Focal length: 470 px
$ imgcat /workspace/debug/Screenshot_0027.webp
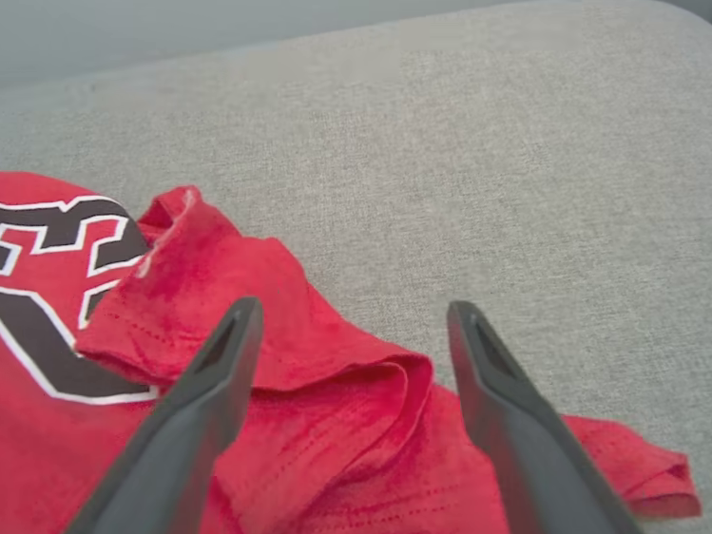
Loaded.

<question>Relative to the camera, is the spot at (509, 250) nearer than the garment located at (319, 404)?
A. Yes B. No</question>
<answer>B</answer>
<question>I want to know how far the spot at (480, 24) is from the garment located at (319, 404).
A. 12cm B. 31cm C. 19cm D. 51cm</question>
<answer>B</answer>
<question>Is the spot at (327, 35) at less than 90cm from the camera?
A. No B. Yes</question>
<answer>B</answer>
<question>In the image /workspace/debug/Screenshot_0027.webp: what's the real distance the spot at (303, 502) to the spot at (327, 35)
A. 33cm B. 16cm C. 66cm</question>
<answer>A</answer>
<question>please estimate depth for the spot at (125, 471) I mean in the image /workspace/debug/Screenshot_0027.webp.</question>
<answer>6cm</answer>
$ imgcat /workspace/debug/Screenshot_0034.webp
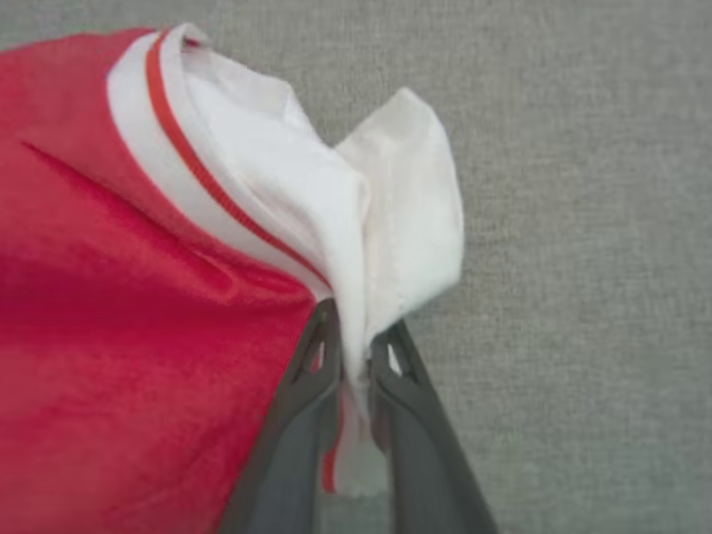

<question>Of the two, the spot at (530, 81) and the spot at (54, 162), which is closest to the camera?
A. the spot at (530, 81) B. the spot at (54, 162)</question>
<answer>B</answer>
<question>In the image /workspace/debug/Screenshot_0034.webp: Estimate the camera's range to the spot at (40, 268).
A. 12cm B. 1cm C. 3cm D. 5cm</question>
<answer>A</answer>
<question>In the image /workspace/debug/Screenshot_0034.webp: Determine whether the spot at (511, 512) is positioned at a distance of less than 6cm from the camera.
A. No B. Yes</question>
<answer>A</answer>
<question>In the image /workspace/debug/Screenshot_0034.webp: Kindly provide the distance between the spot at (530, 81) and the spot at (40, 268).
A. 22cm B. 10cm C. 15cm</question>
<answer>C</answer>
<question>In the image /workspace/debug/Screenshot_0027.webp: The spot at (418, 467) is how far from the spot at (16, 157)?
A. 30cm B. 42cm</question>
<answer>A</answer>
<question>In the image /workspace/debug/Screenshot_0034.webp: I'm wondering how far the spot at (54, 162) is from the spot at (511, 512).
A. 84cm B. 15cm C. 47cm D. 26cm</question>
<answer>B</answer>
